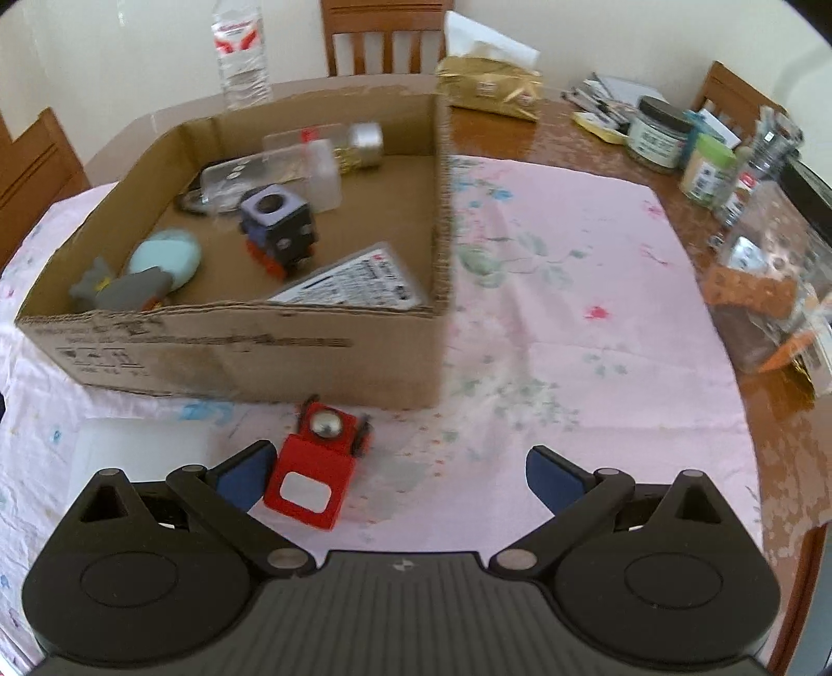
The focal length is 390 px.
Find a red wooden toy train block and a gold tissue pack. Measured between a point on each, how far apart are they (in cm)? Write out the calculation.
Red wooden toy train block: pixel (313, 470), depth ≈ 11.9 cm
Gold tissue pack: pixel (478, 83), depth ≈ 36.5 cm
Offset across the image ≈ 37.6 cm
Depth offset = 36.5 - 11.9 = 24.6 cm
Distance = √(offset across the image² + depth offset²) = √(37.6² + 24.6²) = 44.9 cm
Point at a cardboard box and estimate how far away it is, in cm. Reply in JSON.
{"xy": [223, 343], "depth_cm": 14.5}
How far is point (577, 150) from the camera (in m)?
0.354
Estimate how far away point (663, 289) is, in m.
0.238
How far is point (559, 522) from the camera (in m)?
0.066
